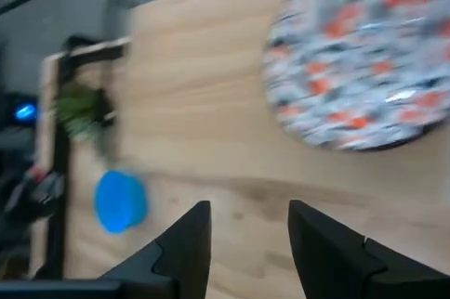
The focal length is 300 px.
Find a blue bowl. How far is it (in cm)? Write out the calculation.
Location: (121, 194)
Edges: (106, 172), (133, 226)
Span in pixels = √((133 - 106)² + (226 - 172)²) = 60 px
Physical span ≈ 11.8 cm
Depth = focal length × physical span / span in pixels = 300 × 11.8 / 60 = 59.0 cm
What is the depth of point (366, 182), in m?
0.22
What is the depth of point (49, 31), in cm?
259.9
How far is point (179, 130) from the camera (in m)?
0.32
